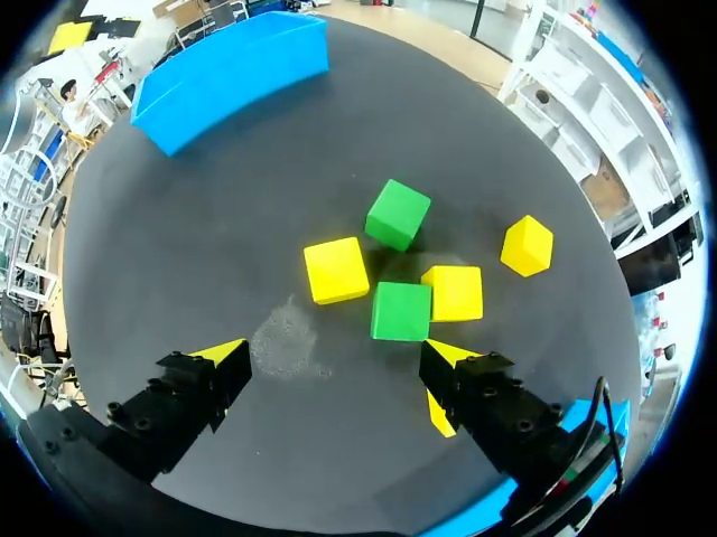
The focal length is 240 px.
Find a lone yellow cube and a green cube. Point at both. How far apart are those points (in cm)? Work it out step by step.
Lone yellow cube: at (527, 245), depth: about 12.1 cm
Green cube: at (402, 310), depth: about 11.5 cm
Gap across the image: about 9.7 cm
Depth gap = 12.1 - 11.5 = 0.6 cm
Total distance = sqrt(gap across the image^2 + depth gap^2) = sqrt(9.7^2 + 0.6^2) = 9.7 cm
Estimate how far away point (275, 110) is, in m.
0.199
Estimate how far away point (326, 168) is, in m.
0.173
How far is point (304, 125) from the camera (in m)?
0.188
